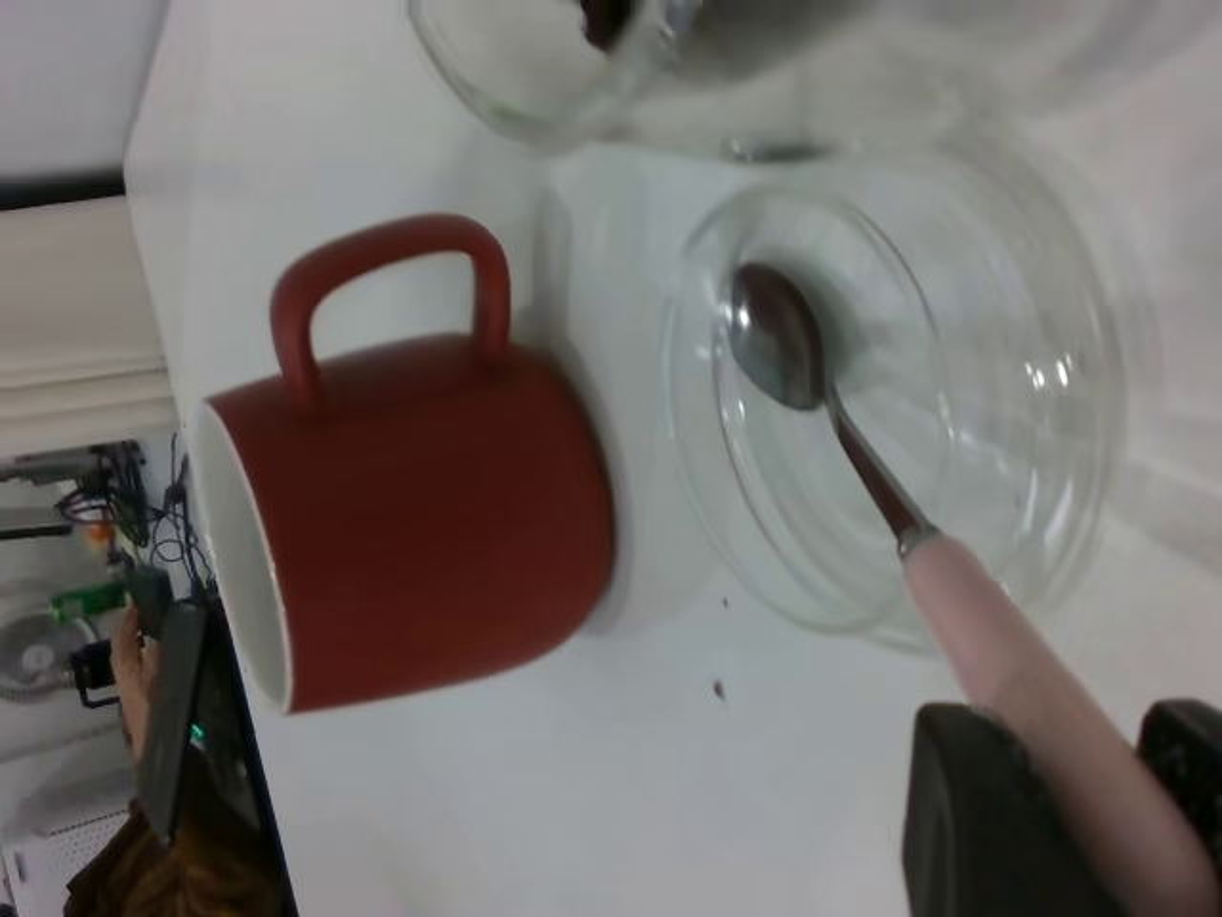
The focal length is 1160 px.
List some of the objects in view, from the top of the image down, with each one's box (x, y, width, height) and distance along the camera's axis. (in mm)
- clear glass bowl: [664, 132, 459, 514]; 185 mm
- red mug: [193, 216, 422, 497]; 267 mm

